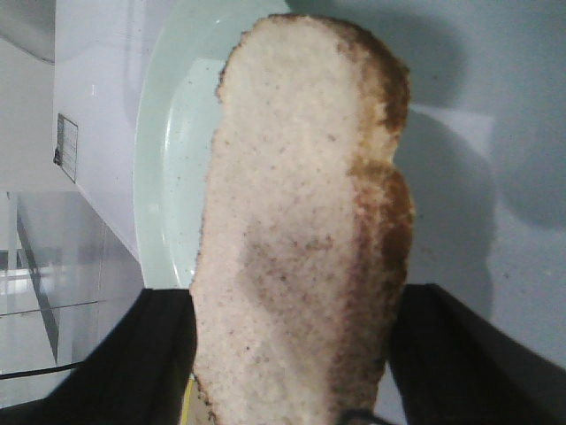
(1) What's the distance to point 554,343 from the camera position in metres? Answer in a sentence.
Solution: Relative to the camera, point 554,343 sits at a depth of 0.108 m.
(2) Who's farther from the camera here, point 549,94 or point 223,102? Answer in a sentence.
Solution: Checking point 549,94 against point 223,102, the farther from the camera turns out to be point 223,102.
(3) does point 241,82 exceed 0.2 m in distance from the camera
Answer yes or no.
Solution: no
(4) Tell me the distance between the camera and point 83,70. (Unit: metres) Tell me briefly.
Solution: The image puts point 83,70 at a depth of 0.484 m.
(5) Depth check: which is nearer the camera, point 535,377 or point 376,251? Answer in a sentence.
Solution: When point 535,377 and point 376,251 are compared by distance to the camera, the closer is point 535,377.
